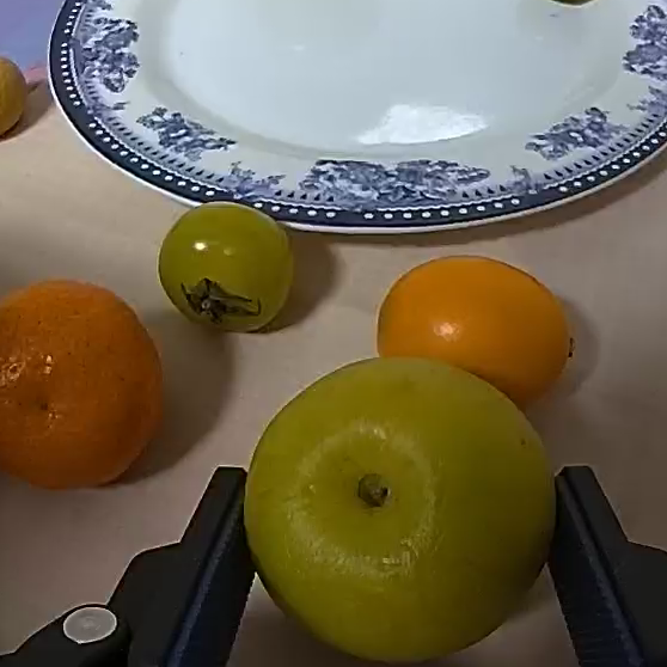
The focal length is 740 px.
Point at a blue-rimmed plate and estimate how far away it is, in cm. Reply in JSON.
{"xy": [395, 86], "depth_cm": 21.6}
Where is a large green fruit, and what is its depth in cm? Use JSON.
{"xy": [402, 485], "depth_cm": 9.4}
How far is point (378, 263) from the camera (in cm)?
17.5
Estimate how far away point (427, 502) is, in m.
0.091
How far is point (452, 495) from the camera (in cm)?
9.1
